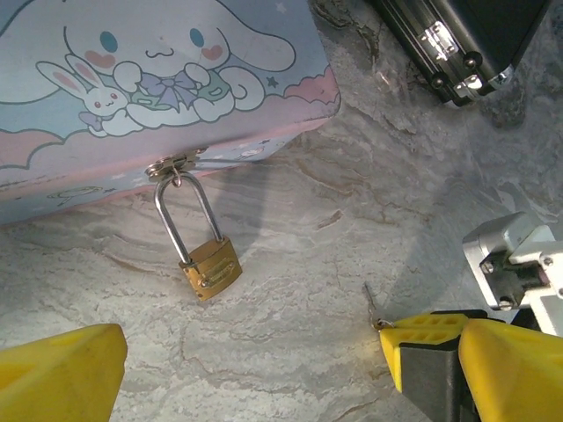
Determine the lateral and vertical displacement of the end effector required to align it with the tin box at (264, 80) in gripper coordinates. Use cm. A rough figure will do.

1 cm left / 6 cm up

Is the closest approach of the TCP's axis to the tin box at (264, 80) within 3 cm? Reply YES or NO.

NO

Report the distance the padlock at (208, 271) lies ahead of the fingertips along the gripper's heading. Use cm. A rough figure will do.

8 cm

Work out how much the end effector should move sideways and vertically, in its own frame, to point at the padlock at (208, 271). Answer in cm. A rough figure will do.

4 cm left / 4 cm down

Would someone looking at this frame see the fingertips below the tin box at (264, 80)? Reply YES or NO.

YES

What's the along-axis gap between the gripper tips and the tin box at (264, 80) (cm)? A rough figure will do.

10 cm

